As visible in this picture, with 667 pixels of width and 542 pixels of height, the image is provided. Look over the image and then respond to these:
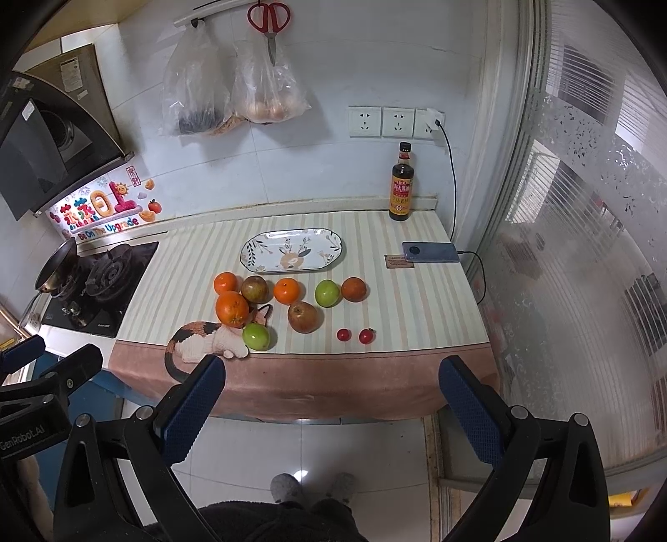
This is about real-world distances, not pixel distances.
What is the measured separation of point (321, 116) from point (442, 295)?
1.807ft

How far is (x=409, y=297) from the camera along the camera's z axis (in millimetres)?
586

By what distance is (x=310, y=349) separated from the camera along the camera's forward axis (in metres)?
0.518

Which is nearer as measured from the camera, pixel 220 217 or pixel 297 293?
pixel 297 293

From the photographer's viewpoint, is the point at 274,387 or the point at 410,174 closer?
the point at 274,387

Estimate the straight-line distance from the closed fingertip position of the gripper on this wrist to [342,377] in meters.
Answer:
0.379

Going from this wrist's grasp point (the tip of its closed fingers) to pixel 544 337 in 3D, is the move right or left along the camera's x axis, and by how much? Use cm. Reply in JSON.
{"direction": "right", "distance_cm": 47.4}

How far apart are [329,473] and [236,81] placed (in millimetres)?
1420

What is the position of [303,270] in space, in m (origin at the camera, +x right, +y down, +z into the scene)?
(-0.071, -0.032, 0.638)

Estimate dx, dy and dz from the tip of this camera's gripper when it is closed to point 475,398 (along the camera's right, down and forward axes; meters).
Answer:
(0.052, 0.007, -0.051)

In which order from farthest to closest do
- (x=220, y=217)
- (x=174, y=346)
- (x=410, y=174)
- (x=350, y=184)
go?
(x=220, y=217) > (x=350, y=184) > (x=410, y=174) > (x=174, y=346)

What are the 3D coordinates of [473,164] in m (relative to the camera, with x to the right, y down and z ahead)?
(0.369, -0.311, 0.548)

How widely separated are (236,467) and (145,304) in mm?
890

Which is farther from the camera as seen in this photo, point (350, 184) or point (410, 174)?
point (350, 184)

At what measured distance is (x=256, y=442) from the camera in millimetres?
1023

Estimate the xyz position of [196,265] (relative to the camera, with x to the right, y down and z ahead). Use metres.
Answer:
(-0.408, -0.052, 0.696)

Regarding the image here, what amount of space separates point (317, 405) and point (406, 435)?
0.792 metres

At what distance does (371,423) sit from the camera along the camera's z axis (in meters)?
1.073

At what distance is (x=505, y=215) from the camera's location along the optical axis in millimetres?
565

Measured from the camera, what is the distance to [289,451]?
1.000 m

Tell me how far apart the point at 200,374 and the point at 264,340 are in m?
0.424

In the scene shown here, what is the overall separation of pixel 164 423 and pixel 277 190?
77.6 centimetres

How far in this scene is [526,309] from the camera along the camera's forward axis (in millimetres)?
493

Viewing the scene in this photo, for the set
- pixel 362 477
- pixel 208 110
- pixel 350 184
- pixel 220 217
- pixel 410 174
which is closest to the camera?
pixel 208 110

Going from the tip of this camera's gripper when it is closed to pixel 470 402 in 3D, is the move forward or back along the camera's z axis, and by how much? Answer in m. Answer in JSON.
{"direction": "back", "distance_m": 0.048}

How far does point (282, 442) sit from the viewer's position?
1.026m

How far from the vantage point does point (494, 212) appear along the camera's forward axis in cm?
58.8
